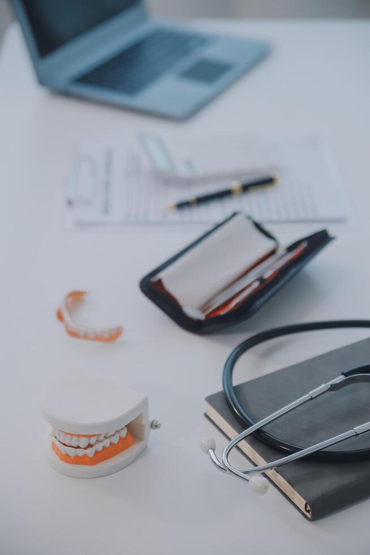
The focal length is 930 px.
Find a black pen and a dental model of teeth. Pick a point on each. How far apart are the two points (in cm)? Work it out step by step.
Black pen: at (228, 191), depth: about 100.2 cm
Dental model of teeth: at (90, 422), depth: about 67.9 cm
Difference across the image: about 22.8 cm
Depth difference = 100.2 - 67.9 = 32.3 cm
Straight-line distance = sqrt(difference across the image^2 + depth difference^2) = sqrt(22.8^2 + 32.3^2) = 39.5 cm
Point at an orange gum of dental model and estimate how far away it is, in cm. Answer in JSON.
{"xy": [98, 454], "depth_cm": 70.0}
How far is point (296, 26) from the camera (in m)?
1.476
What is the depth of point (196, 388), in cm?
76.5
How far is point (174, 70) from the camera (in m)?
1.271
